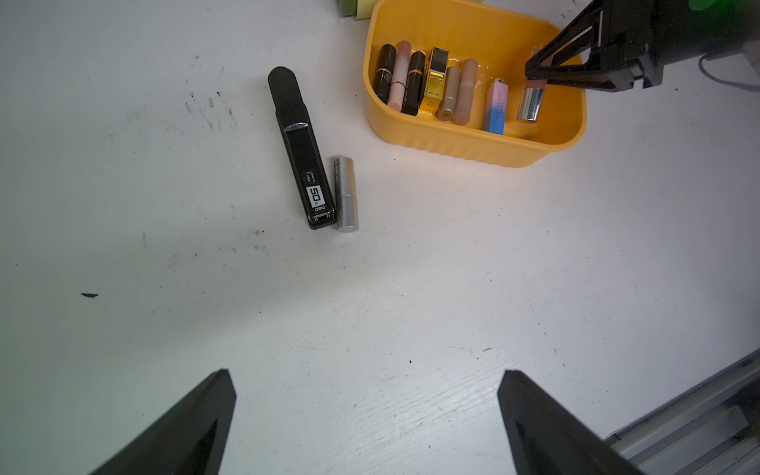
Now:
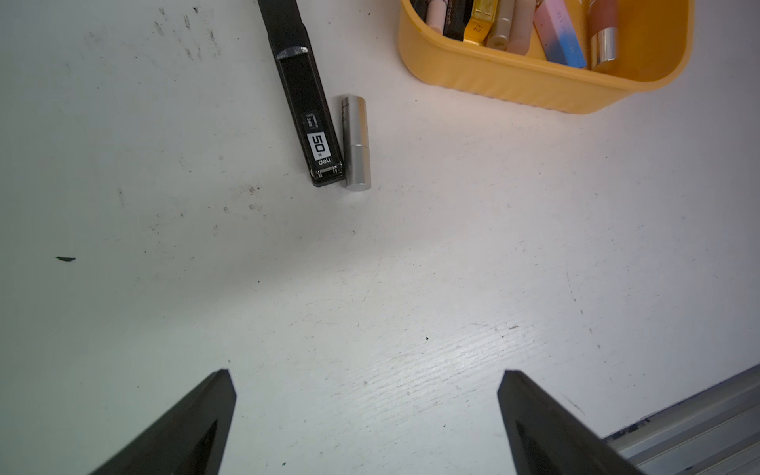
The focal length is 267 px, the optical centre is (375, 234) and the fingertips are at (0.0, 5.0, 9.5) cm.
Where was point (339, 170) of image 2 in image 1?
[331, 215]
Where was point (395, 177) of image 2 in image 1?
[378, 220]
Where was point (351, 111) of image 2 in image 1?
[342, 169]
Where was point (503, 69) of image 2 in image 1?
[447, 135]
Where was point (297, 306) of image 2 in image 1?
[294, 334]
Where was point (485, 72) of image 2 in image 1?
[434, 137]
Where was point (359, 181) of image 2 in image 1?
[348, 224]
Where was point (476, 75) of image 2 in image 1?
[428, 139]
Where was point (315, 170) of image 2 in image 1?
[312, 216]
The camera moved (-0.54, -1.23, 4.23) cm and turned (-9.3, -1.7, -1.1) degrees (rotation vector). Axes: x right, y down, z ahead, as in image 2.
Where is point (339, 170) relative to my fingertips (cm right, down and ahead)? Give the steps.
In image 1: (331, 215)
Lens distortion: small
Corrected for the turn = (331, 215) rotated by (9.3, 1.7, 1.1) degrees = (339, 170)
Disparity in x = 339 - 339 = 0 px, too small to triangulate
Depth: about 22.6 cm
Right of the camera: about -3.1 cm
Down from the camera: about -5.0 cm
From the fingertips = (right, down, depth) - fingertips = (-3.1, -5.0, 22.6) - (0.0, 5.0, 9.5) = (-3.1, -10.0, 13.1) cm
If I closed now, would that point be between the fingertips? no
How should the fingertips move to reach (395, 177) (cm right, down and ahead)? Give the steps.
In image 1: (378, 220)
Lens distortion: small
Corrected for the turn = (378, 220) rotated by (9.3, 1.7, 1.1) degrees = (387, 176)
Disparity in x = 387 - 395 = -8 px, too small to triangulate
Depth: about 25.1 cm
Right of the camera: about 1.9 cm
Down from the camera: about -5.0 cm
From the fingertips = (right, down, depth) - fingertips = (1.9, -5.0, 25.1) - (0.0, 5.0, 9.5) = (1.9, -10.0, 15.6) cm
If I closed now, would that point be between the fingertips? no
